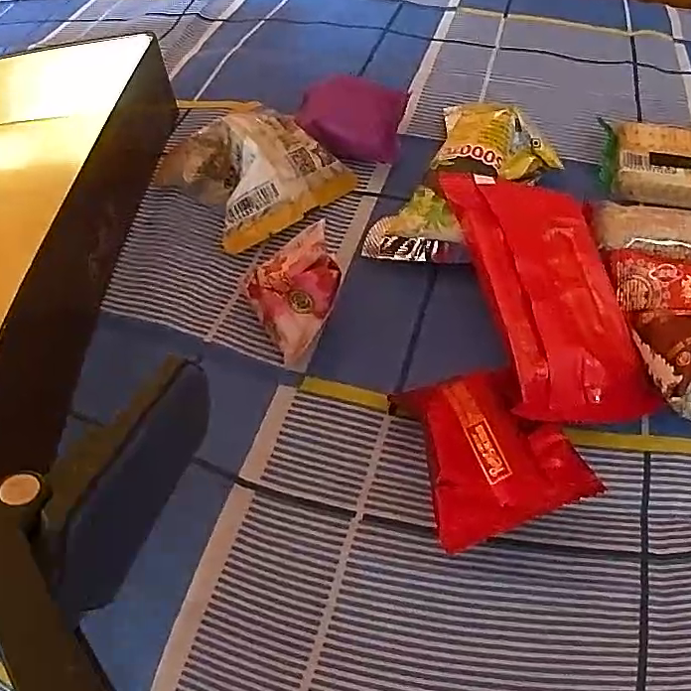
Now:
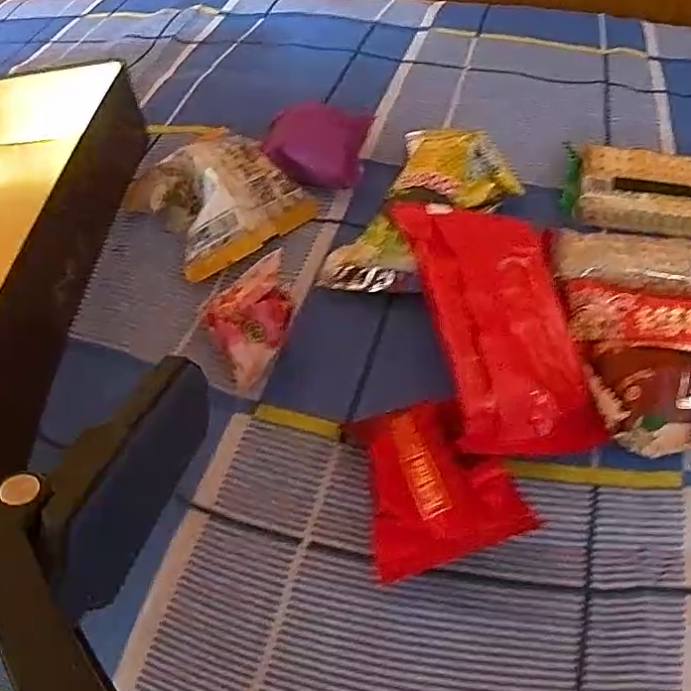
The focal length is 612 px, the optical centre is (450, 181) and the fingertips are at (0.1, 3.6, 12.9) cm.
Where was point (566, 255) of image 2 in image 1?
[608, 227]
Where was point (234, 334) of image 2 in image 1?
[279, 304]
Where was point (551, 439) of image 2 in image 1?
[603, 406]
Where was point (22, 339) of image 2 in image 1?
[53, 313]
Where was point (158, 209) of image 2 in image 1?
[192, 182]
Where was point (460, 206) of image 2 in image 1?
[503, 177]
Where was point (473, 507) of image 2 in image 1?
[534, 474]
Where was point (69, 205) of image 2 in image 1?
[100, 178]
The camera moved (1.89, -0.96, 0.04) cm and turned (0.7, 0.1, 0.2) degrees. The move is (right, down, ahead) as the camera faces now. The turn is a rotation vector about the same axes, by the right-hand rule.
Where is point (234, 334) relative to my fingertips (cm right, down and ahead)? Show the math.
Same point in image 1: (279, 304)
Lens distortion: too large to triangulate
Depth by eye: about 22.4 cm
Right of the camera: about -8.5 cm
Down from the camera: about 6.0 cm
Offset = (right, down, depth) - fingertips = (-8.5, 6.0, 22.4) - (0.1, 3.6, 12.9) = (-8.6, 2.4, 9.5) cm
Would closing now pinch that exact spot? no
